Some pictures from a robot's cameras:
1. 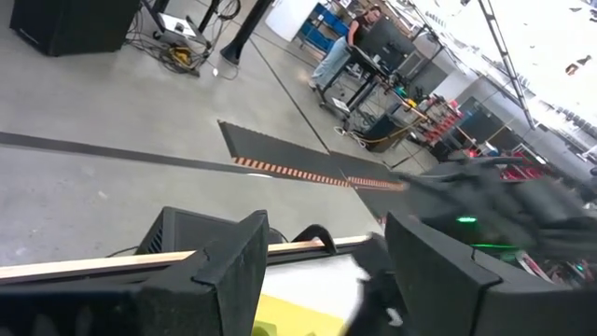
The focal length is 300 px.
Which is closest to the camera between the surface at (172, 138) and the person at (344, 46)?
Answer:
The surface at (172, 138).
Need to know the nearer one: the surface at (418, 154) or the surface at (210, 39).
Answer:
The surface at (210, 39).
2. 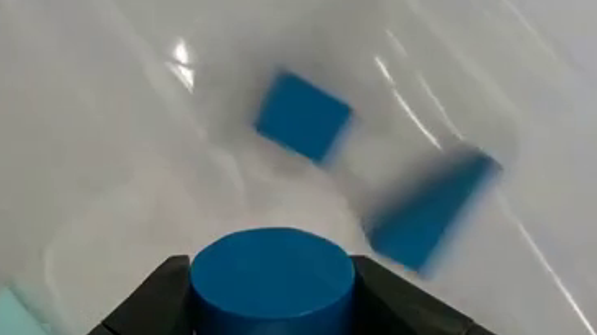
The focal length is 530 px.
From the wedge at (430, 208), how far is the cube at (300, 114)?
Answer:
0.07 m.
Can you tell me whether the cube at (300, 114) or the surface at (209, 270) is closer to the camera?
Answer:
The surface at (209, 270).
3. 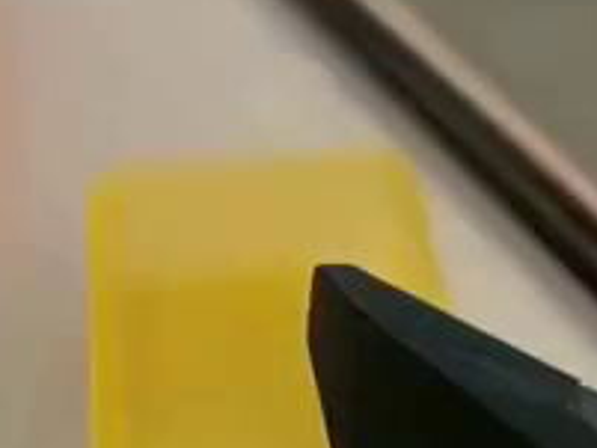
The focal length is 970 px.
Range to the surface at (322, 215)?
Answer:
0.41 m.
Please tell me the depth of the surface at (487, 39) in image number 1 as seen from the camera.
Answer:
4.60 m.
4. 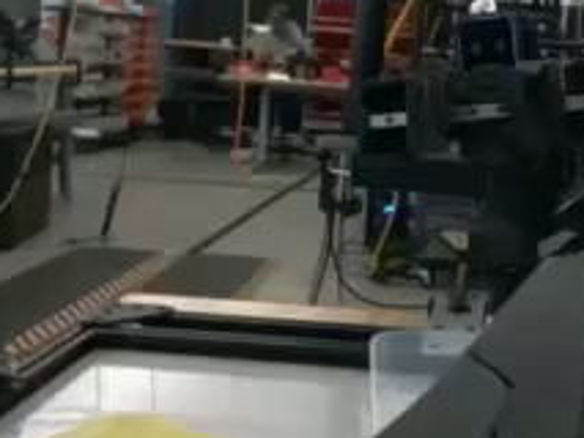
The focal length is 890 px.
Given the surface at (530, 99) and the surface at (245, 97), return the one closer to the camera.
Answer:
The surface at (530, 99).
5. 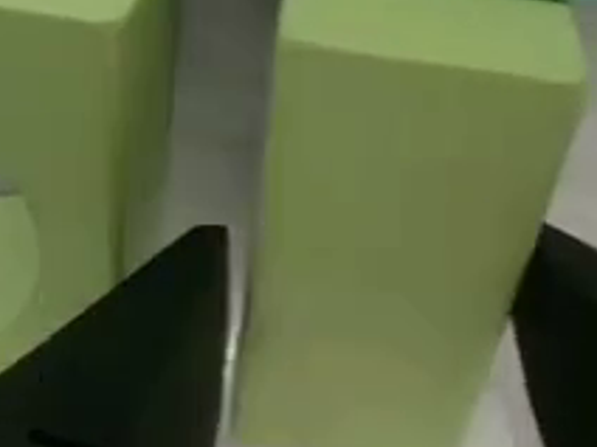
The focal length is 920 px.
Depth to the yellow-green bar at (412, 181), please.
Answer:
0.09 m.
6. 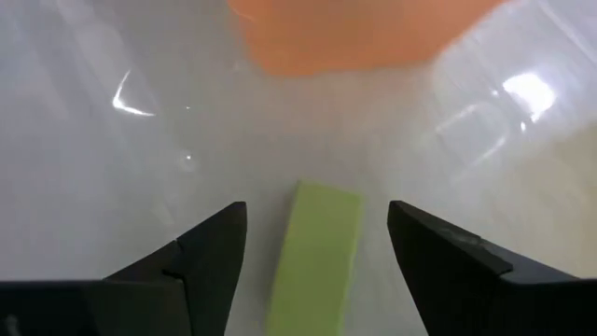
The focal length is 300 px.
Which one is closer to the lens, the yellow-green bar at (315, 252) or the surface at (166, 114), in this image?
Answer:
The yellow-green bar at (315, 252).
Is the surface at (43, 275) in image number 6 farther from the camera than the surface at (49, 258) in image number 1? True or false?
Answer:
False.
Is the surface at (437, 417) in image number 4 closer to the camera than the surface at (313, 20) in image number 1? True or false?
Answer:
True.
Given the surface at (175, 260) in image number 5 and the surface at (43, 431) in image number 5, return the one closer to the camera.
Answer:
The surface at (43, 431) in image number 5.
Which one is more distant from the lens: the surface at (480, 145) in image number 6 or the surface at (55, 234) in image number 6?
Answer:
The surface at (480, 145) in image number 6.
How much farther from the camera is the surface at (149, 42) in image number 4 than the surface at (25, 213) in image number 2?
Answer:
4.29 m.
